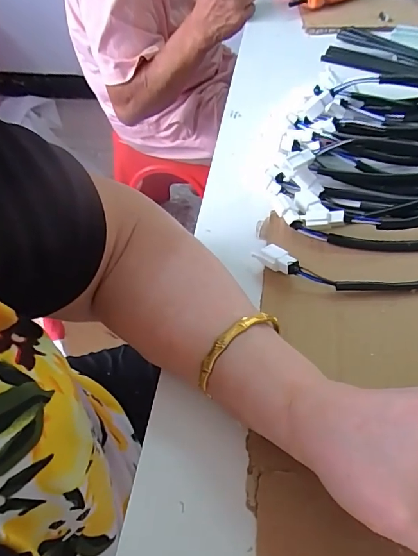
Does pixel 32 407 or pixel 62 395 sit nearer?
pixel 32 407

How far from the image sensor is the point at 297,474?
211 mm

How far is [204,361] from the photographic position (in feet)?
0.723

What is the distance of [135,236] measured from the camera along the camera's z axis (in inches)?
10.11

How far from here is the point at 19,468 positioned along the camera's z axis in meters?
0.175

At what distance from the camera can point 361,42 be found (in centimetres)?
59.3

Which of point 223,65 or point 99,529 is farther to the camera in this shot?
point 223,65

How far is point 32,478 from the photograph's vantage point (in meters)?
0.182

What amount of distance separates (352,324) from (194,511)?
0.166 m

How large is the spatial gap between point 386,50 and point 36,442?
638 millimetres

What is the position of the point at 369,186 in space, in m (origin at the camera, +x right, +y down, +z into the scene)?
(0.155, -0.082, 0.377)

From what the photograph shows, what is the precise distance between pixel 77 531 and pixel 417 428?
193 millimetres

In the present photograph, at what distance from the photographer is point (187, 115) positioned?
93.7 cm

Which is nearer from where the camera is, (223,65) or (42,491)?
(42,491)

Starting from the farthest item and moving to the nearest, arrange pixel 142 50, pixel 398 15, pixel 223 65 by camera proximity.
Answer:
pixel 223 65 > pixel 142 50 > pixel 398 15

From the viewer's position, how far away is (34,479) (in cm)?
18.3

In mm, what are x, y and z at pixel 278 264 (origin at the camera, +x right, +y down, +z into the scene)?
(55, -6, 302)

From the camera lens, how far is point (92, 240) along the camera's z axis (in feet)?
0.781

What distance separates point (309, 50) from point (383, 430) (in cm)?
59.6

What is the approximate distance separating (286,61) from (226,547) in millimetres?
603

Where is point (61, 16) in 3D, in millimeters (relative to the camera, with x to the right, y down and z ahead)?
(-366, -660, 1171)

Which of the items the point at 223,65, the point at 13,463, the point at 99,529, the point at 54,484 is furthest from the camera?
the point at 223,65

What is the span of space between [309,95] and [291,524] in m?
0.430
